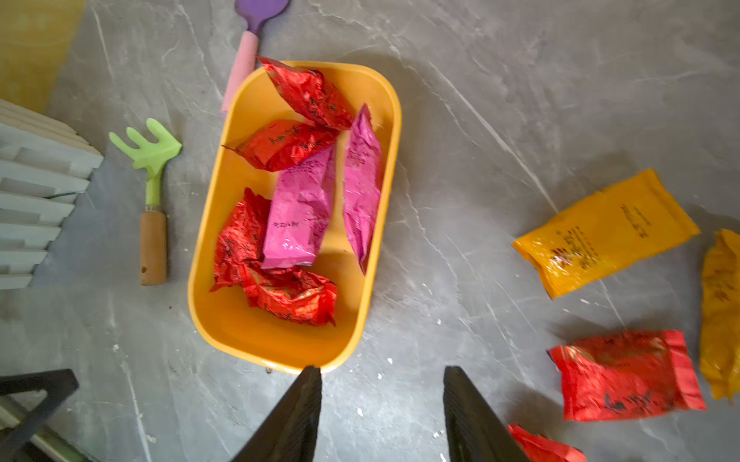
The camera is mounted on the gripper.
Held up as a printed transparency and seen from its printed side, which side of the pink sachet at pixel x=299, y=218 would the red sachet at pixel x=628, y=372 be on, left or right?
right
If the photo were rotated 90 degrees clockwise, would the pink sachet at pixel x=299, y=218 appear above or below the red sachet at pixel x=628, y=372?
above
